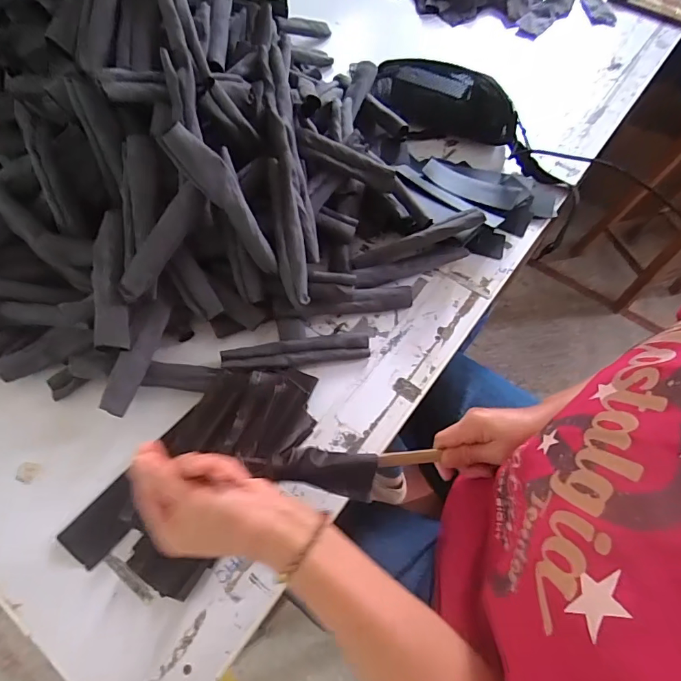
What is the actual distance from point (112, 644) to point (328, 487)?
0.26m

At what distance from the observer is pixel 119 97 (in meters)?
0.47

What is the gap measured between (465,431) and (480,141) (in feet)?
1.85

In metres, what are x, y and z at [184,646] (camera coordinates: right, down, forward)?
(-0.149, 0.293, 0.425)

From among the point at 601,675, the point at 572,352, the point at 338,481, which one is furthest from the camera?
the point at 572,352

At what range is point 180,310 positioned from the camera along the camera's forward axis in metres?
0.57

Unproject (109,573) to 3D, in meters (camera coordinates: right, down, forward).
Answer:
(-0.236, 0.238, 0.453)

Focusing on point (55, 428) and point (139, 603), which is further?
point (55, 428)

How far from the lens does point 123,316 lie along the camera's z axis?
52.2 centimetres

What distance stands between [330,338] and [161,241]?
23.1cm

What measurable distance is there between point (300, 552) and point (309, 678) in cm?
94.6

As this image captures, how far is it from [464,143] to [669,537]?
0.73 m

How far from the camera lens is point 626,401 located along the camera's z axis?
0.962ft

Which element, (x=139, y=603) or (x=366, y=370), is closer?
(x=139, y=603)

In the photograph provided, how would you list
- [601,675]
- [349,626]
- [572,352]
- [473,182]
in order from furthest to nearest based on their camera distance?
[572,352] > [473,182] > [349,626] > [601,675]

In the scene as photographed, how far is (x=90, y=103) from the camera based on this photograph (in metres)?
0.49

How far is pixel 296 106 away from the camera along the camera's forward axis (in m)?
0.62

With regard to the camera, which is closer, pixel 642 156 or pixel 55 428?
pixel 55 428

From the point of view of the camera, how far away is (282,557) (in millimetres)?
341

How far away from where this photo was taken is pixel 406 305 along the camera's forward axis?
61.5cm

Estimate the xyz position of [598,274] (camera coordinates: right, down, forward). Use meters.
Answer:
(0.900, -0.231, 1.548)

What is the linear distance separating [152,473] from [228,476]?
0.06 meters

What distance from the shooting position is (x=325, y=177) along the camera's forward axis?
1.949ft
